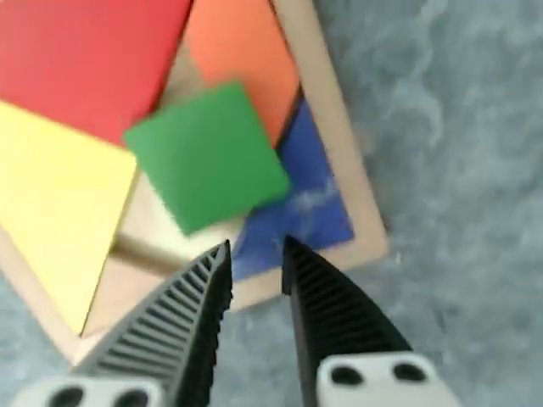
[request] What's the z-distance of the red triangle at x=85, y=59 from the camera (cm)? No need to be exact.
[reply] 11 cm
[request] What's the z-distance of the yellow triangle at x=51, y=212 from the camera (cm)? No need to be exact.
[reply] 12 cm
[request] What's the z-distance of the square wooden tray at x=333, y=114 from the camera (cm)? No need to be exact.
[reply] 11 cm
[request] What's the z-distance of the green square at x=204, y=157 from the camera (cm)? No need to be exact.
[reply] 11 cm
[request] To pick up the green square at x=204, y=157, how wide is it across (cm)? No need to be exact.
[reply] 4 cm
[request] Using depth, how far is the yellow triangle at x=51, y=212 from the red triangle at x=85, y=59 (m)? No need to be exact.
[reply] 0.05 m
